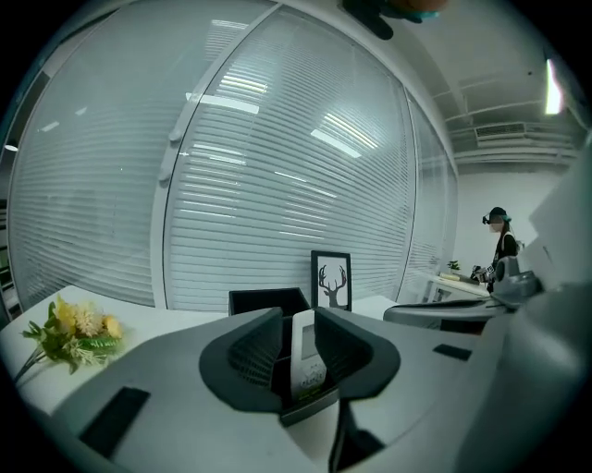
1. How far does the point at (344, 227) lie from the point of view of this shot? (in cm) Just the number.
49.2
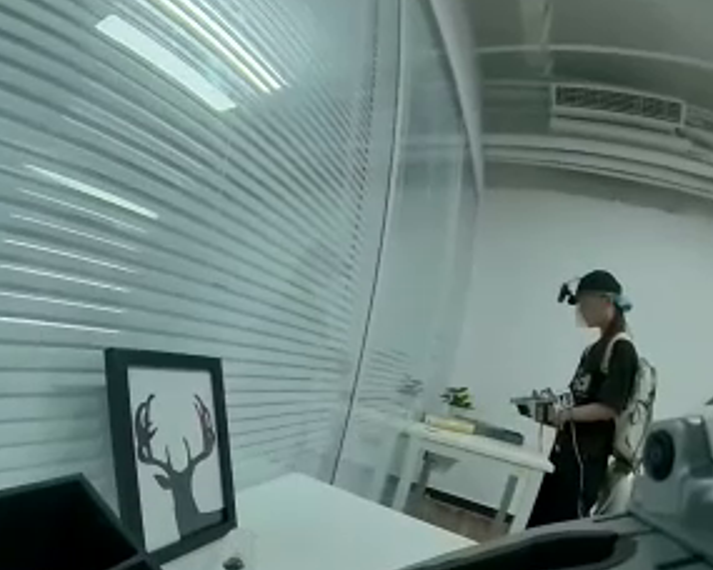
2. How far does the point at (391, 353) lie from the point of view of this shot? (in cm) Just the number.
120.6
